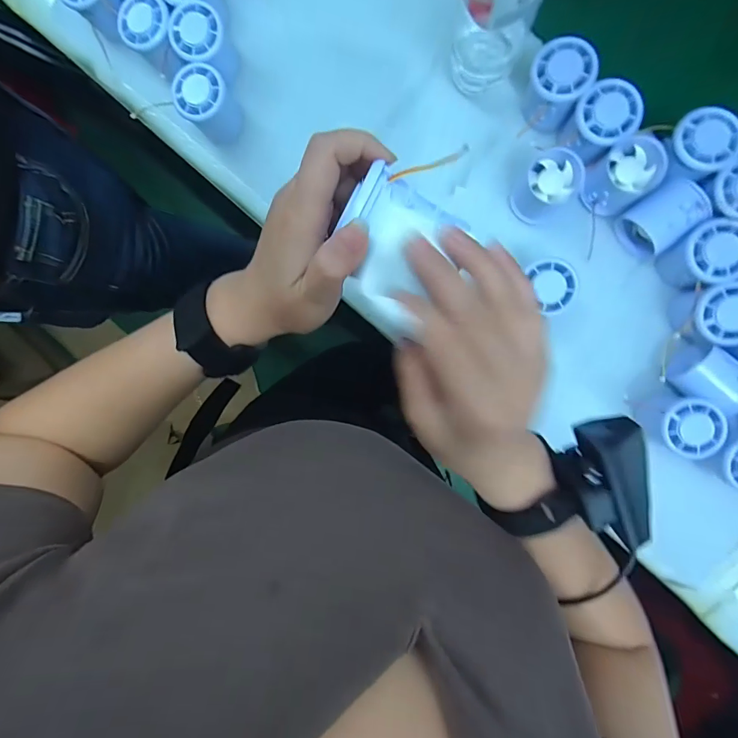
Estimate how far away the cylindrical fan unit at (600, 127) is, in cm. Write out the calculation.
Edges: (635, 87), (573, 152)
Actual size ≈ 8.6 cm
Size in pixels = √((635 - 573)² + (152 - 87)²) = 90 px
Focal length ≈ 400 px
Depth = focal length · actual size / size in pixels = 400 · 8.6 / 90 = 38.2 cm
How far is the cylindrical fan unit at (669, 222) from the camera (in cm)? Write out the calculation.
Edges: (624, 246), (703, 189)
Actual size ≈ 9.5 cm
Size in pixels = √((703 - 624)² + (246 - 189)²) = 97 px
Depth = focal length · actual size / size in pixels = 400 · 9.5 / 97 = 39.2 cm
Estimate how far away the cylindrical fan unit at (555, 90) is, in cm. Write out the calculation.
Edges: (589, 43), (527, 124)
Actual size ≈ 9.9 cm
Size in pixels = √((589 - 527)² + (124 - 43)²) = 102 px
Depth = focal length · actual size / size in pixels = 400 · 9.9 / 102 = 38.8 cm
